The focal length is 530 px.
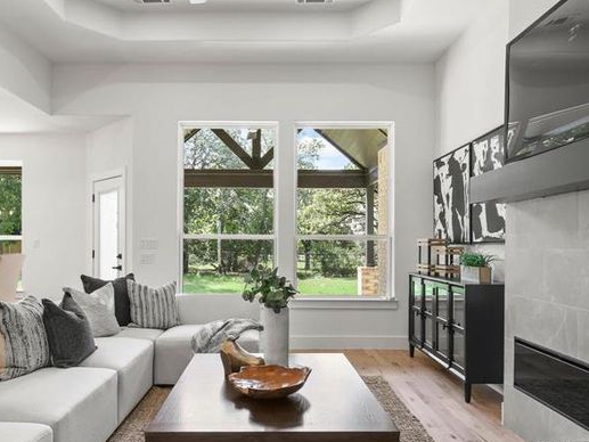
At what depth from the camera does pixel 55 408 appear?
89.6 inches

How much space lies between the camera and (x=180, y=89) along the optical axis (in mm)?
5853

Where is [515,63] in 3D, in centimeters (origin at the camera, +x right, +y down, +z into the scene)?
(135, -96, 337)

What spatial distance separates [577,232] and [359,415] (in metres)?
1.49

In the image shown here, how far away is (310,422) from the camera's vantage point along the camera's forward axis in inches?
80.9

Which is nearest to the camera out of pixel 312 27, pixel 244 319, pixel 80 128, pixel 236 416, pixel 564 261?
pixel 236 416

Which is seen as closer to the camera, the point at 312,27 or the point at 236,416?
the point at 236,416

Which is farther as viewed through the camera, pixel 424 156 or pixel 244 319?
pixel 424 156

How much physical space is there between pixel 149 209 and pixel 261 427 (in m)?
4.19

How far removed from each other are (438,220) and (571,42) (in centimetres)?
297

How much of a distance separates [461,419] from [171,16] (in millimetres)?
4433

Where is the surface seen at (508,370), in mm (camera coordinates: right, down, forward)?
(1380, 974, 3398)

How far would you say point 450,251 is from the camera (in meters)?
4.85

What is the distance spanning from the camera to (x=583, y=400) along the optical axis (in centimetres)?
259

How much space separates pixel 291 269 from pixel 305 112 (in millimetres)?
1740

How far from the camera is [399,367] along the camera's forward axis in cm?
487

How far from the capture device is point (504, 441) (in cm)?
306

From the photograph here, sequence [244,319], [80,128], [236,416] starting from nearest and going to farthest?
1. [236,416]
2. [244,319]
3. [80,128]

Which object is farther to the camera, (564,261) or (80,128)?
(80,128)

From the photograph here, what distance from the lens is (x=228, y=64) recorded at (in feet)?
19.2

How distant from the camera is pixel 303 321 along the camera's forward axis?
5.75 meters

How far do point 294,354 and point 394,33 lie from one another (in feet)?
10.9

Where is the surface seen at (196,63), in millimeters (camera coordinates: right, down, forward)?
(-1079, -1708, 5836)
